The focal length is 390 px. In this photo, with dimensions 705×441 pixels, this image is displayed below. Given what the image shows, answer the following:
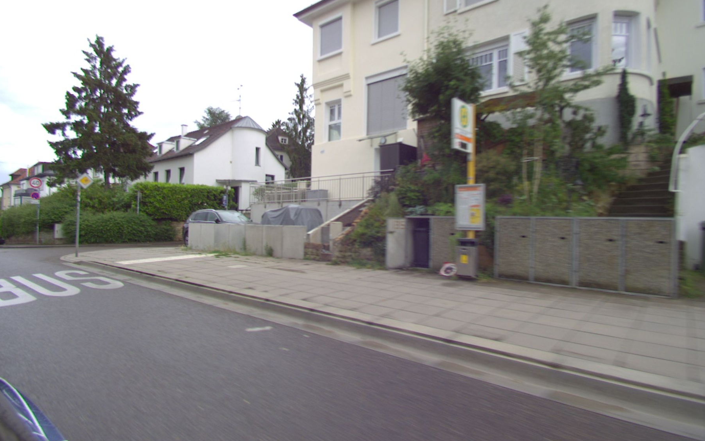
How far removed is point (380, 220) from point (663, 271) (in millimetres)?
6119

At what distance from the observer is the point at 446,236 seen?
8.62 metres

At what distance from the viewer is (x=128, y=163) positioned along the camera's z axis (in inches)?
1065

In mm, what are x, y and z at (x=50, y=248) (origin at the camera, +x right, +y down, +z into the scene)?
(-16871, 1524, 21313)

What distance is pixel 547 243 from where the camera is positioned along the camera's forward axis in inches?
289

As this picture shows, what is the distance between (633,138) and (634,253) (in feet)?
19.3

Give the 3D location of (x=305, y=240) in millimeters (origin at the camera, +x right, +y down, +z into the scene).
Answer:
(-1388, 589, 11564)

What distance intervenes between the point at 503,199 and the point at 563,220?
2.12 meters

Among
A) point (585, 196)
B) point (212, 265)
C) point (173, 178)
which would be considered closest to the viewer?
point (585, 196)

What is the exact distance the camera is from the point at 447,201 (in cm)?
1031

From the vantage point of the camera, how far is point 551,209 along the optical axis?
8521 millimetres

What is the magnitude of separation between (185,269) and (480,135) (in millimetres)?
8565

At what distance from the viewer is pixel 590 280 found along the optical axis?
6920 mm

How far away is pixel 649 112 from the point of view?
11331 millimetres

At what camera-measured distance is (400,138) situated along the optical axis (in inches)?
604

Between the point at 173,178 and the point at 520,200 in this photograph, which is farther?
the point at 173,178

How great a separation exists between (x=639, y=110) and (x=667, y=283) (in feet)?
22.3

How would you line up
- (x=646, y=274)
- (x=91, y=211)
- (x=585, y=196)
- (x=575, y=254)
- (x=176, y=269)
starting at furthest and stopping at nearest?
(x=91, y=211) > (x=176, y=269) > (x=585, y=196) > (x=575, y=254) > (x=646, y=274)

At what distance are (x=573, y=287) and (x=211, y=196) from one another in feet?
76.2

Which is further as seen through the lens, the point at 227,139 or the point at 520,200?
the point at 227,139

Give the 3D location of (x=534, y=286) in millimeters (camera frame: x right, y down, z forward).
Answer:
(3367, 1186, 7395)

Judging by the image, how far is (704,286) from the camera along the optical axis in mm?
6730

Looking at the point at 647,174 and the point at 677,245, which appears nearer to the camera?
the point at 677,245
